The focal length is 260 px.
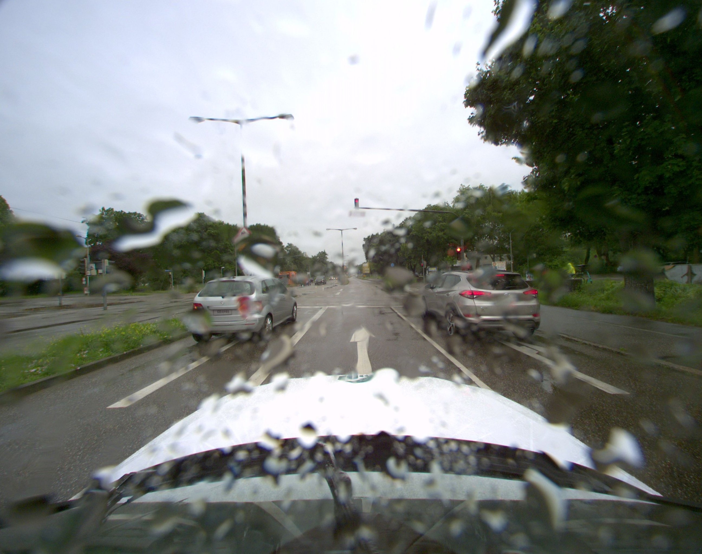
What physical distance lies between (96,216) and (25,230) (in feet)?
56.7

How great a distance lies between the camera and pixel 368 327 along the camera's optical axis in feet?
25.2

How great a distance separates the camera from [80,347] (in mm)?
5164

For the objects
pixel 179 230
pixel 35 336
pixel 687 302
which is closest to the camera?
pixel 35 336

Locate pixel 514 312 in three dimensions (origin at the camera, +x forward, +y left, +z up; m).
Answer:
(5.64, -3.40, -0.78)

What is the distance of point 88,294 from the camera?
38726 mm

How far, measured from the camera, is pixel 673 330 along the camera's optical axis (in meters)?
6.06

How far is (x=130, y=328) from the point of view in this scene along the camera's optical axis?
655cm

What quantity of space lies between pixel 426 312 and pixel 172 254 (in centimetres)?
6230

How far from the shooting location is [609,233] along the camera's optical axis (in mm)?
8644

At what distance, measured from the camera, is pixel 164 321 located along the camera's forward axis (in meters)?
8.44

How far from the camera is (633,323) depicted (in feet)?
23.0

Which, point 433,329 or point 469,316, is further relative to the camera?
point 433,329

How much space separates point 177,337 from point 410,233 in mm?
49314

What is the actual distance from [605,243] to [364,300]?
11083 mm

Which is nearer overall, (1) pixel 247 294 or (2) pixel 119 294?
(1) pixel 247 294

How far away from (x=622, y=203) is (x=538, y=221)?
3.02 meters

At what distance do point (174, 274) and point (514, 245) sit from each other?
59155 millimetres

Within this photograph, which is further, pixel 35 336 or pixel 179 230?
pixel 179 230

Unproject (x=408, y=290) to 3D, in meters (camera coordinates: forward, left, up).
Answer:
(24.83, -4.91, -1.38)

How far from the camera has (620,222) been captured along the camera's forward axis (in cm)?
815

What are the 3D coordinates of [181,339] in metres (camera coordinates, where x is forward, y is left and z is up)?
(6.93, 4.61, -1.66)

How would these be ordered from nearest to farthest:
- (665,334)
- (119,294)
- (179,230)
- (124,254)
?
(665,334), (119,294), (124,254), (179,230)
